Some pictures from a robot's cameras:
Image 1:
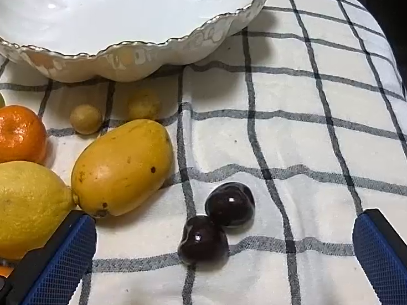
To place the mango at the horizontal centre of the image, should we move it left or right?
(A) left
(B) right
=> (B)
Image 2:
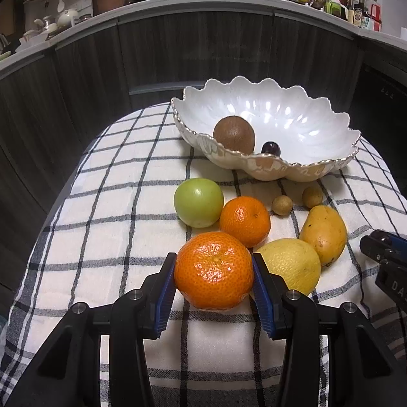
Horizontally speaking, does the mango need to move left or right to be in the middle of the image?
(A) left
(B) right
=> (A)
